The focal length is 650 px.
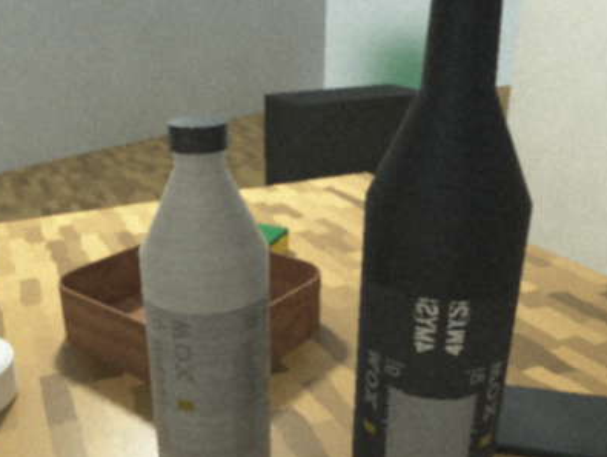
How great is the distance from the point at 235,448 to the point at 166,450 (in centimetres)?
4.1

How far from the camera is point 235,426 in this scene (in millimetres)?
345

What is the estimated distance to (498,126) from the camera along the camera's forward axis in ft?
0.943

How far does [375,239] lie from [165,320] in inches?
4.46

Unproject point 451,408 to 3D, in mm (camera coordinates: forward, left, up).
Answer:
(310, -70, -86)

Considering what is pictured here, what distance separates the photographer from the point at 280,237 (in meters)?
0.728

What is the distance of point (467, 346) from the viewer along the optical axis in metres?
0.300

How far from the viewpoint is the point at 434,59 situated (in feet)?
0.936

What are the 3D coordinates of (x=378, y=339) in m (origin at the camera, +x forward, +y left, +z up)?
(0.314, -0.036, -0.054)

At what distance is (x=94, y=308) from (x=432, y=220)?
0.320 m

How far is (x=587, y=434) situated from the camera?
0.431 metres

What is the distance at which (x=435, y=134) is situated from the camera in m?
0.284

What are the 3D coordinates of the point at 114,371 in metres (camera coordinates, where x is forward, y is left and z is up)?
(0.503, 0.151, -0.114)

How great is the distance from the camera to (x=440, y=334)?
297 millimetres

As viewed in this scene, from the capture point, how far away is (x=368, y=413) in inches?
13.12
